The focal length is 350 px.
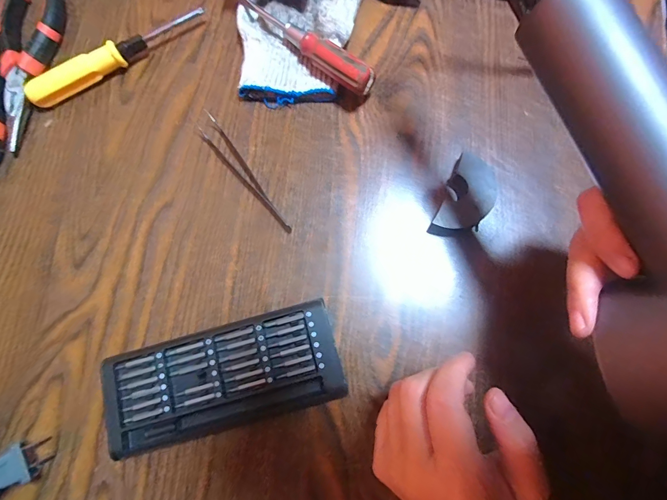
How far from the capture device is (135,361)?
0.233 meters

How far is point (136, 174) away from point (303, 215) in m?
0.140

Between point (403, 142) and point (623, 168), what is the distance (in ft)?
0.521

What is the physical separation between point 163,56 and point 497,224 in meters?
0.311

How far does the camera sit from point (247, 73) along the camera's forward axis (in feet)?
0.919

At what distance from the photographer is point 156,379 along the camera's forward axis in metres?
0.232

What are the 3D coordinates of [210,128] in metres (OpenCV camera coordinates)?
(-0.100, -0.099, 0.286)

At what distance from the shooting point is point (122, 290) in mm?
260

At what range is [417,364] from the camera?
0.244m

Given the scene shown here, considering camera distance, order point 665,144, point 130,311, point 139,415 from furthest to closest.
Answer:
point 130,311 → point 139,415 → point 665,144

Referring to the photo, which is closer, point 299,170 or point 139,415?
point 139,415

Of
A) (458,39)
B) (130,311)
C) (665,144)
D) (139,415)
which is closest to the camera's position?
(665,144)

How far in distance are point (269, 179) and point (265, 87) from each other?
0.074 m

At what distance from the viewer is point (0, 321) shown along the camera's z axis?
0.838ft

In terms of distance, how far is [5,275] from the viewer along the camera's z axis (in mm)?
263

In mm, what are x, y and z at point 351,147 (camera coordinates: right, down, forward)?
(14, -82, 280)

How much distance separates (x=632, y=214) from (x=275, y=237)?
208 millimetres

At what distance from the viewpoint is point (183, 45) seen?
30.6 cm

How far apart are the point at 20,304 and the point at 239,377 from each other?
0.580 feet

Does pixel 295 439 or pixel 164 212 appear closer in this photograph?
pixel 295 439

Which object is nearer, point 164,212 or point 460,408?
point 460,408

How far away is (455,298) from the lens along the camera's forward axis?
0.834ft

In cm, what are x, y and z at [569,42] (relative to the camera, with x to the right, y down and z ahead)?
(9.9, -8.7, 14.7)
